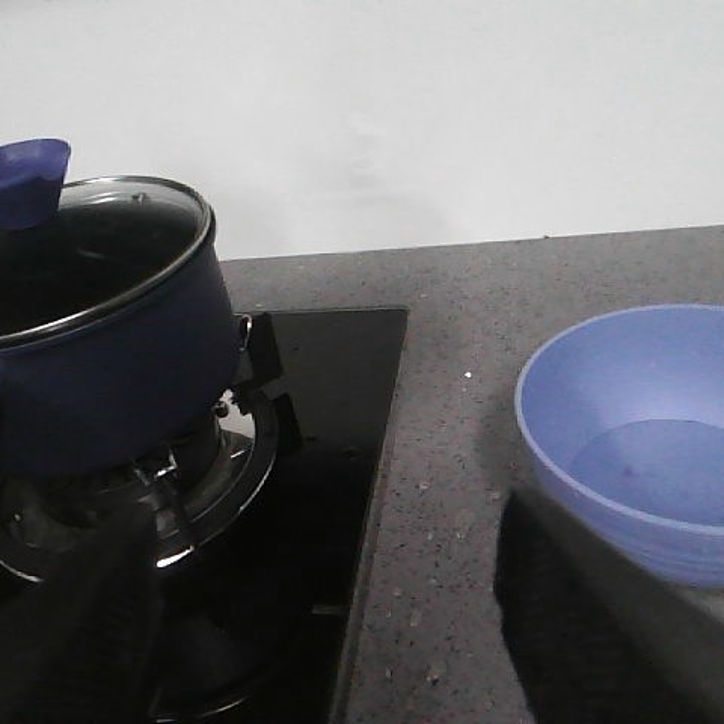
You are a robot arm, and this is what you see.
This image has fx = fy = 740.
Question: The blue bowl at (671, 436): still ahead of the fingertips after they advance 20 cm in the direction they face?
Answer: Yes

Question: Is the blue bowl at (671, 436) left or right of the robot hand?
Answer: Right, I think.

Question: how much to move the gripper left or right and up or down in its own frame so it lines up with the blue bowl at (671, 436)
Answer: It's 18.0 cm to the right and 10.9 cm down.

